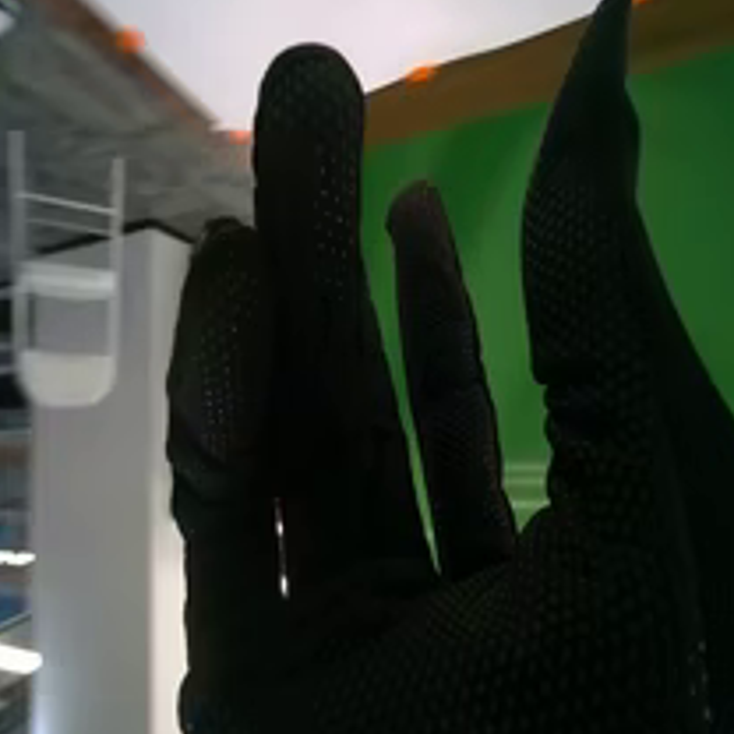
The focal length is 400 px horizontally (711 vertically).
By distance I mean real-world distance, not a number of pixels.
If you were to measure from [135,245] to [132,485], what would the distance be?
936mm

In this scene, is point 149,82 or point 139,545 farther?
point 139,545

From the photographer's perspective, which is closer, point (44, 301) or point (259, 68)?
point (259, 68)

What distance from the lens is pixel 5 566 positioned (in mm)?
3269

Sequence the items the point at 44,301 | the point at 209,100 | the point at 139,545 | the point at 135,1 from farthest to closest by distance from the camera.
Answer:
the point at 139,545, the point at 44,301, the point at 209,100, the point at 135,1

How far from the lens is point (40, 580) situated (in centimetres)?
291.9

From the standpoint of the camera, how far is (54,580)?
2883 mm

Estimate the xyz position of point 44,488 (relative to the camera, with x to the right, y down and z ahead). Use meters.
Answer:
(-2.328, 0.494, 2.903)

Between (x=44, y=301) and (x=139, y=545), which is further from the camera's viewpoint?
(x=139, y=545)

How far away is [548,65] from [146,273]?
300.9cm

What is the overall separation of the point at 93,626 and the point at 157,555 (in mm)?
517

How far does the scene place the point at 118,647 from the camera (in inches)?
108.53

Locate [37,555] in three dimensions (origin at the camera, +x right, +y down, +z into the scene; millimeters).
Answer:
(-2393, 770, 2927)

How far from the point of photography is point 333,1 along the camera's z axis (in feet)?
0.75

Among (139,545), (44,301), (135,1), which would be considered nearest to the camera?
(135,1)

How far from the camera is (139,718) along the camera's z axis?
2719 mm

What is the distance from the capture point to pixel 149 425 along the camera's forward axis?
2760 millimetres

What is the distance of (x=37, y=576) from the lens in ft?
9.61

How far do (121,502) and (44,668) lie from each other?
0.95m

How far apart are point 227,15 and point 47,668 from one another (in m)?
3.71

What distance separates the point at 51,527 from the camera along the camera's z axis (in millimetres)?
2889

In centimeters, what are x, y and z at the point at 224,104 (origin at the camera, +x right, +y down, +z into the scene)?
(-10.7, -11.1, 29.8)

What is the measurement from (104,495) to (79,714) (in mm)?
883
